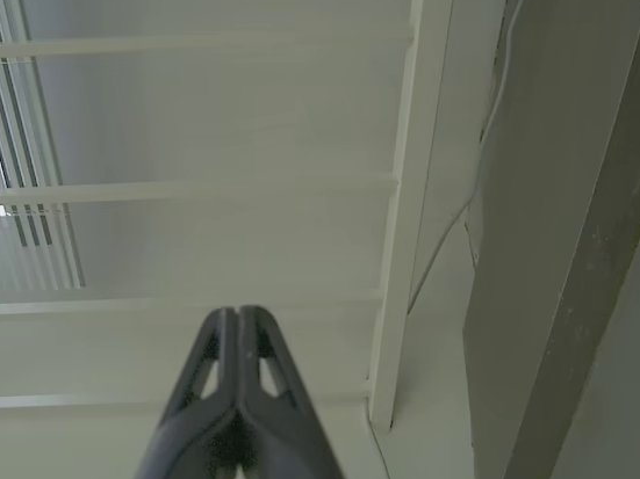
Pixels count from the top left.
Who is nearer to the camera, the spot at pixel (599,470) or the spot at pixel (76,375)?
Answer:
the spot at pixel (599,470)
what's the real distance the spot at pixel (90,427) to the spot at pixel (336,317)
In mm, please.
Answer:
around 501 mm
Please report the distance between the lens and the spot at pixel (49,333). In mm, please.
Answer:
around 1008 mm
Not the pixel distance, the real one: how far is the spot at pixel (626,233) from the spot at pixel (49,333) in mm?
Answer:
around 927 mm
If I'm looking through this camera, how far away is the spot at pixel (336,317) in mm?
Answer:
around 1071 mm
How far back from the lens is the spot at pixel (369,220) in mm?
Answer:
around 1077 mm
